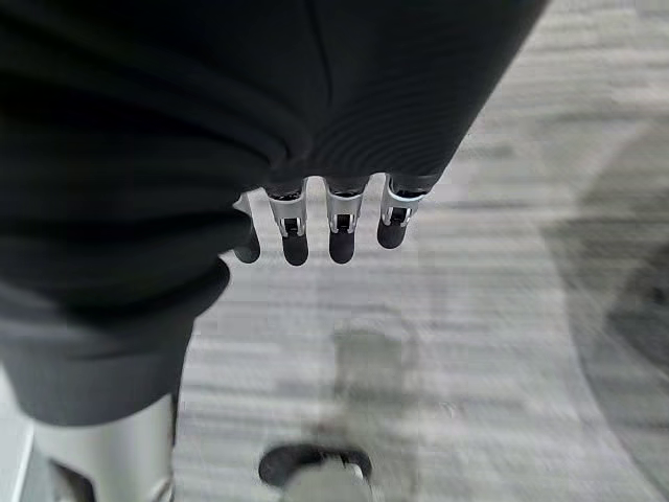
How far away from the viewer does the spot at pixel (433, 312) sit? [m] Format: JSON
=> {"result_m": 0.588}
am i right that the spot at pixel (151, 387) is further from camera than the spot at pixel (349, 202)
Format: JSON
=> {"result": false}
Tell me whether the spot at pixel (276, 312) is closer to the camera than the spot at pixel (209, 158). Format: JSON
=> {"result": false}
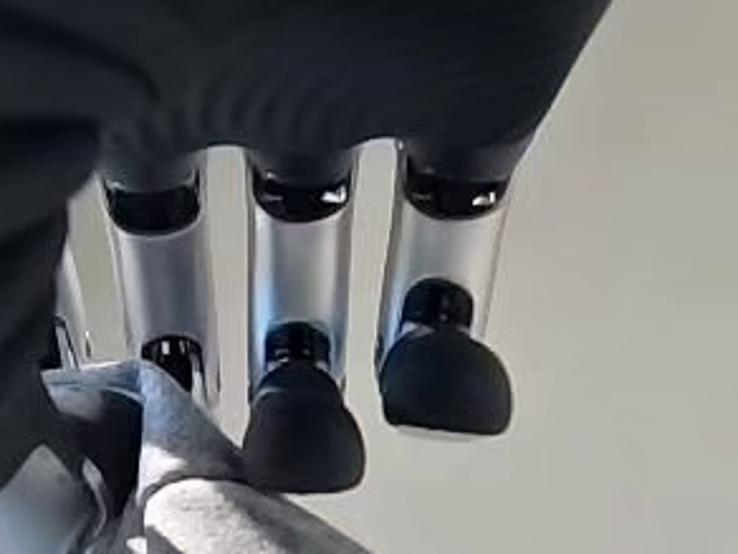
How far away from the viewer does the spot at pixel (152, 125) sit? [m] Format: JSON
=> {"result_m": 0.085}
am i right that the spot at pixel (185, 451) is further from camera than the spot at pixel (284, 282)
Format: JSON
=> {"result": false}
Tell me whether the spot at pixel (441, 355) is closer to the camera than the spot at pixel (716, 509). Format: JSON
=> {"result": true}
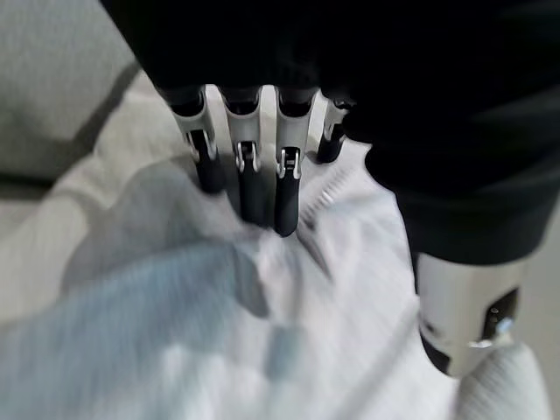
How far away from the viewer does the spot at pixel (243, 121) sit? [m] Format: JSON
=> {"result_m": 0.122}
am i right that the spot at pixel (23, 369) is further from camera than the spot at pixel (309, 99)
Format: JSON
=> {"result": false}
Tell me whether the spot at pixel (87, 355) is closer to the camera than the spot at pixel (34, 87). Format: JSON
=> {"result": true}
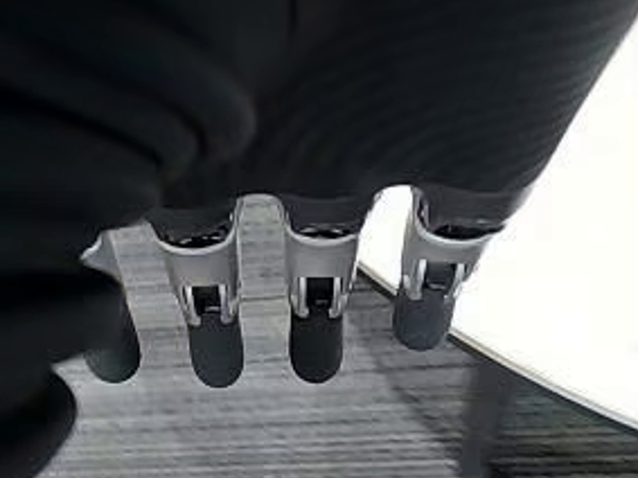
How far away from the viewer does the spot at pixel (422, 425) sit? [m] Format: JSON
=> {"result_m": 0.607}
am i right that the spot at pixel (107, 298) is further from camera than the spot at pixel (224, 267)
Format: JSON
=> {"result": false}
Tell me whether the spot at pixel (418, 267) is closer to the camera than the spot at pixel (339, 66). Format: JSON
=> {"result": false}
